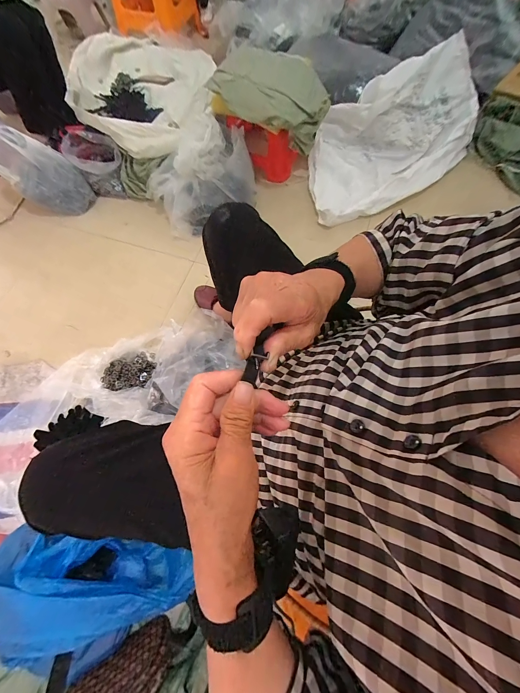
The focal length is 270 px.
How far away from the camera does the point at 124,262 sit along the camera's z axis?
1069mm

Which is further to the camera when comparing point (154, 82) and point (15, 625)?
point (154, 82)

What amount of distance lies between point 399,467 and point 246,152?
48.86 inches

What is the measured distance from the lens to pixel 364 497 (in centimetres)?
19.3

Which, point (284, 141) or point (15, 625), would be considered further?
point (284, 141)

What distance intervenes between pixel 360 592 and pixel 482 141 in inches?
66.64

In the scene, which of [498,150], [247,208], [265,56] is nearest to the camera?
[247,208]

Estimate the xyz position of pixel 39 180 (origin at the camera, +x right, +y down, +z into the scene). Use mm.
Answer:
(-858, -644, 1048)

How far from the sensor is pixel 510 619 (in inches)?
5.14

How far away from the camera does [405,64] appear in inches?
40.97

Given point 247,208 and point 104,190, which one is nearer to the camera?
point 247,208

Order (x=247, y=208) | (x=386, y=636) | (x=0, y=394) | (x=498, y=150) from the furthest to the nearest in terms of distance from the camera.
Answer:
(x=498, y=150) > (x=0, y=394) > (x=247, y=208) > (x=386, y=636)

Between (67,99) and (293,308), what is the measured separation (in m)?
1.722

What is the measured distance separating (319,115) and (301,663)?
51.72 inches

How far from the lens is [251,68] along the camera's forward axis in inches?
37.01

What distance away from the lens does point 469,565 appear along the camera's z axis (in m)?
0.149

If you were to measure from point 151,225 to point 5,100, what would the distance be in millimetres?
851

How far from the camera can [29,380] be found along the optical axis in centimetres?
88.0

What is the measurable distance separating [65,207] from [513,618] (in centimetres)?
154.4

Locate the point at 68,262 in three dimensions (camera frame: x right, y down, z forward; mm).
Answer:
(-777, -341, 1097)

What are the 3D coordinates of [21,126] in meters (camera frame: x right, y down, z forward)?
(-1.106, -1.024, 1.253)

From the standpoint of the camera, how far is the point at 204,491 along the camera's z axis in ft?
0.528

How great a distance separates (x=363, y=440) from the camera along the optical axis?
0.213m
